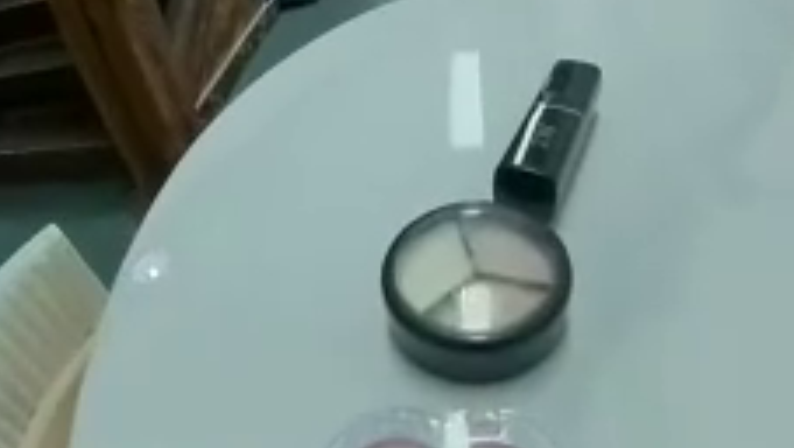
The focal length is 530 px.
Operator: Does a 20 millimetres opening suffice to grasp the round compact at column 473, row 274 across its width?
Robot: nope
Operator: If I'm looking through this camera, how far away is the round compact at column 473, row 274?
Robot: 13 centimetres
